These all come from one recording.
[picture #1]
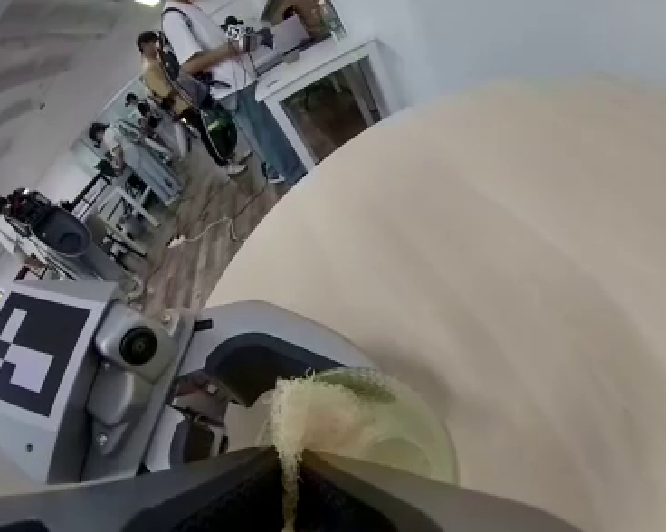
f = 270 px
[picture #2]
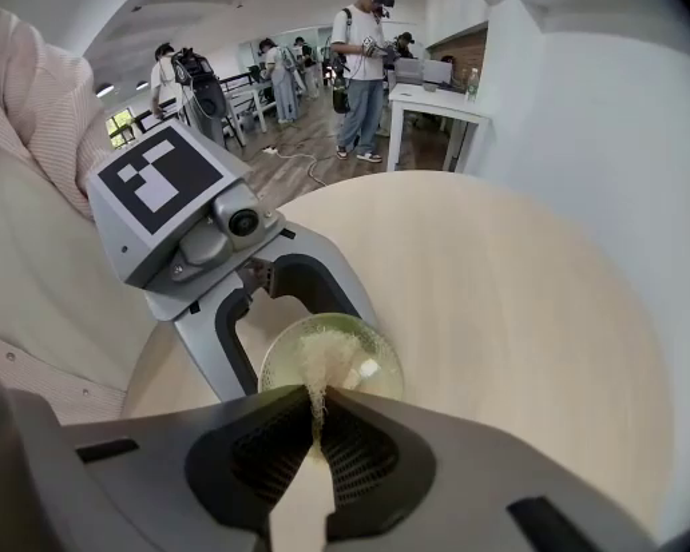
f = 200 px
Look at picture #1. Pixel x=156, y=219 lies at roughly 3.23 m from the camera.
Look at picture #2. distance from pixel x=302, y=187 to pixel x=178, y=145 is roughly 1.83 m
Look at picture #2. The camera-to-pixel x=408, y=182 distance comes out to 0.37 m.
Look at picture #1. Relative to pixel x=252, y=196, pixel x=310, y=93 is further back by 0.95 m.
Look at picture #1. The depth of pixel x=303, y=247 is 0.32 m.
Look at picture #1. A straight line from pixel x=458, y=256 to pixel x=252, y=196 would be 2.33 m long.
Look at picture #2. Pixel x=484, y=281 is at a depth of 0.25 m.
